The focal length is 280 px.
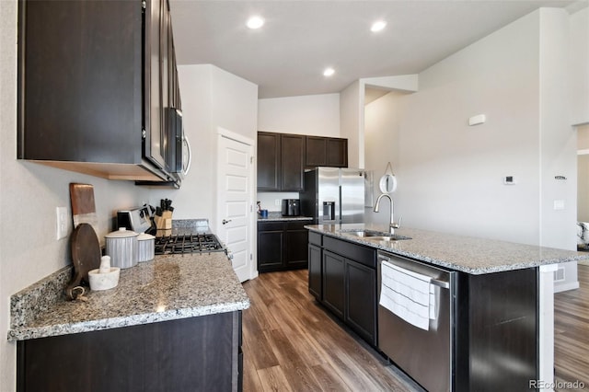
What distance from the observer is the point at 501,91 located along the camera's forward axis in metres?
3.59

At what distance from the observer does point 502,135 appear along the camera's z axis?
3.57m

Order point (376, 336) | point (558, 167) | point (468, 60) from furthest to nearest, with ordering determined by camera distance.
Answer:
1. point (468, 60)
2. point (558, 167)
3. point (376, 336)

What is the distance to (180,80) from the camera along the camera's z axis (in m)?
3.57

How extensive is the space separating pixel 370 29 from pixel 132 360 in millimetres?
3723

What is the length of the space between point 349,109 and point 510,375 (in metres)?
4.49

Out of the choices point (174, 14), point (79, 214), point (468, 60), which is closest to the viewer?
point (79, 214)

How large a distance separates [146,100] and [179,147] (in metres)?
0.95

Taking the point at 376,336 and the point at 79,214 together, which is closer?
the point at 79,214

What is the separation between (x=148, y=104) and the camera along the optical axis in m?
0.90

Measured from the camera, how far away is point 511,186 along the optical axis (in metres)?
3.48

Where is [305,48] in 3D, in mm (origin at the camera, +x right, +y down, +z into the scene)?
(135, -1880, 3521)

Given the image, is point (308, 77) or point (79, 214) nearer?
point (79, 214)

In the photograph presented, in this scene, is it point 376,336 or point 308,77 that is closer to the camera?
point 376,336

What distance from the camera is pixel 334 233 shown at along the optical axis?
2.73 meters

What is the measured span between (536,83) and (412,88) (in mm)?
1880

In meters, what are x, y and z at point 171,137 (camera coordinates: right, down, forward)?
(-0.66, -0.32, 1.50)

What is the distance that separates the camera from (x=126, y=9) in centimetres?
85

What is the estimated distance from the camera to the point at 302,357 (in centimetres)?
216

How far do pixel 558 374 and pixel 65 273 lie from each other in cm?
297

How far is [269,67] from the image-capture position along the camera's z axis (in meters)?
3.94

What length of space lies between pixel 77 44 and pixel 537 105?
430 centimetres

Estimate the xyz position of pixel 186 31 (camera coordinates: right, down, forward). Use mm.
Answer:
(-1139, -1730, 2914)
